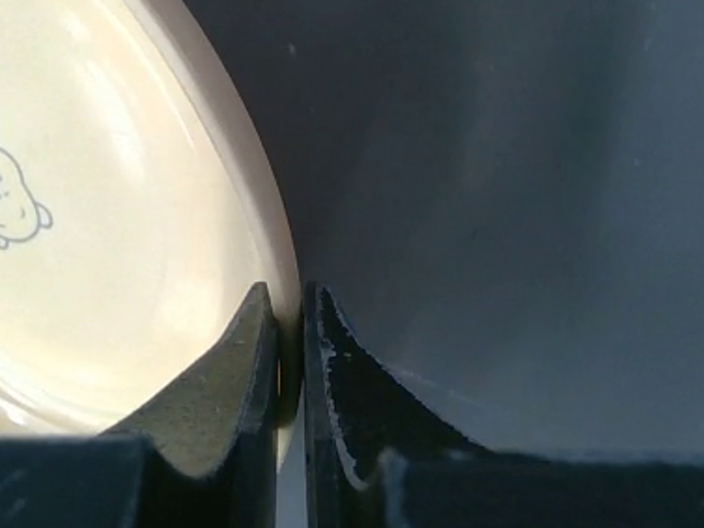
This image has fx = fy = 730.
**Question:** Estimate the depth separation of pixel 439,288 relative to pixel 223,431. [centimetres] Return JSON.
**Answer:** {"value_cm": 10.0}

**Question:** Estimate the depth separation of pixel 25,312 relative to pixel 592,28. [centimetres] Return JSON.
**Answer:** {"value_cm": 3.3}

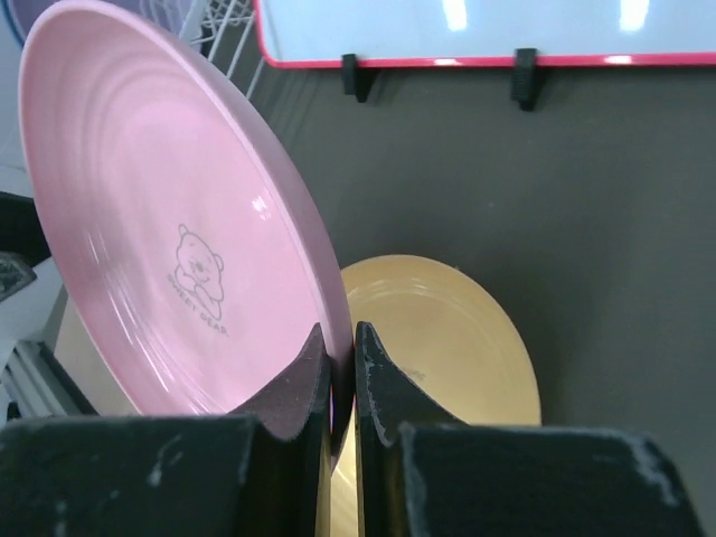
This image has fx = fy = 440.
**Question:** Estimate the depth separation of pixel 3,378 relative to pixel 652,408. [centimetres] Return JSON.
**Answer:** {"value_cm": 46.8}

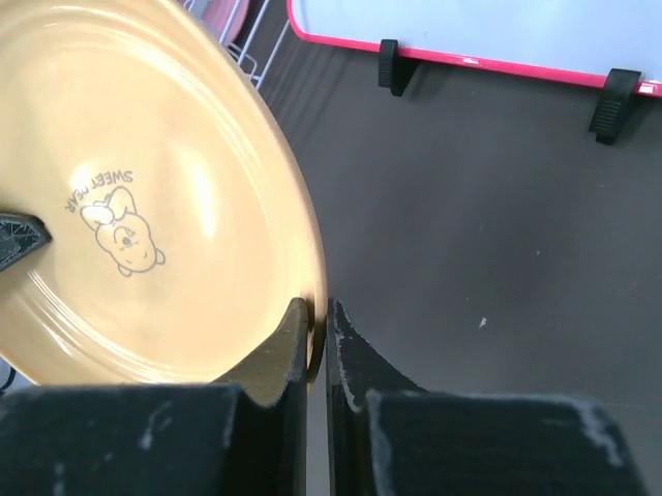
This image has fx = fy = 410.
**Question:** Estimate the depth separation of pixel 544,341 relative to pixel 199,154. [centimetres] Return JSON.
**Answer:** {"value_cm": 7.3}

